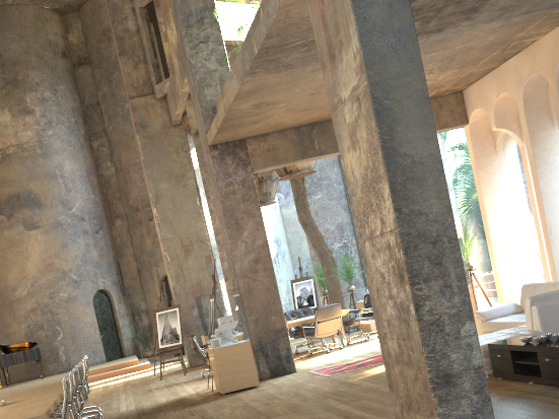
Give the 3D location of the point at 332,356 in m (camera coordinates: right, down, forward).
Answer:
(0.95, 2.61, 15.88)

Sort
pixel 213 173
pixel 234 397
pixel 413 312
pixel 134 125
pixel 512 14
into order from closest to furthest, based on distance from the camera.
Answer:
pixel 413 312 < pixel 512 14 < pixel 234 397 < pixel 213 173 < pixel 134 125

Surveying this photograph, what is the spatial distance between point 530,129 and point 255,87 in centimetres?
443

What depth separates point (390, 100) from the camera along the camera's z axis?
705 cm

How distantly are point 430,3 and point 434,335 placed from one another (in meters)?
2.54

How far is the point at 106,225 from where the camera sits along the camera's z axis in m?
28.9

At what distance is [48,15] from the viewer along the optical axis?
28.9 metres

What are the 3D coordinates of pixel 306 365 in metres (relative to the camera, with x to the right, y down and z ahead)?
(0.48, 2.65, 15.18)

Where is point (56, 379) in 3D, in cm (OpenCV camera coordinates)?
(-356, 268, 1381)

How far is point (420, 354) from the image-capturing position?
273 inches

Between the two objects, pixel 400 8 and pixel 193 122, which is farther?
pixel 193 122

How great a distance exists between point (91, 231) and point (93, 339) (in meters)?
3.43

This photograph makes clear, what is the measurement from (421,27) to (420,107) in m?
1.23

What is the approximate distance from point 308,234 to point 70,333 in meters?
8.92

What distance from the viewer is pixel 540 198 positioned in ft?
44.2

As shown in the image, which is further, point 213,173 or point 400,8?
point 213,173

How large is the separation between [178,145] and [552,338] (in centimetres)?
1417

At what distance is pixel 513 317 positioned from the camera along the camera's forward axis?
38.5ft

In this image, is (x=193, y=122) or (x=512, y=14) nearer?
(x=512, y=14)

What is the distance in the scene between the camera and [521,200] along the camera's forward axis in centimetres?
3078

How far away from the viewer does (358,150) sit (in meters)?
7.54

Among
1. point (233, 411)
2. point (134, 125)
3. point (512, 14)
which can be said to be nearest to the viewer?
point (512, 14)

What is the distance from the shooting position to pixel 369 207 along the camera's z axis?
24.7 feet
